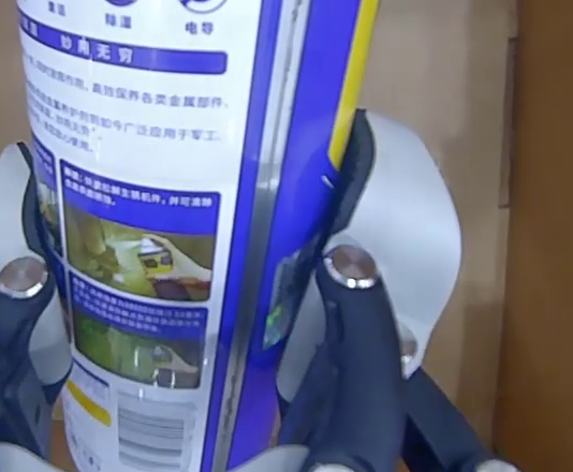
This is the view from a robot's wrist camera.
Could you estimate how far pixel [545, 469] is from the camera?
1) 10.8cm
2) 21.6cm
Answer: 2)
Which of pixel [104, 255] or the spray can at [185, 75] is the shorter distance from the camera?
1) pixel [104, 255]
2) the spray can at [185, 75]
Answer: 2)
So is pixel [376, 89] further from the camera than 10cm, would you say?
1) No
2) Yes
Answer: 2)
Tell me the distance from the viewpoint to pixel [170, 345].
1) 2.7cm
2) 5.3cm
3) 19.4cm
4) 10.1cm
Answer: 4)
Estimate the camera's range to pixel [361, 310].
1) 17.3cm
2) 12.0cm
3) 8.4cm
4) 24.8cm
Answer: 3)
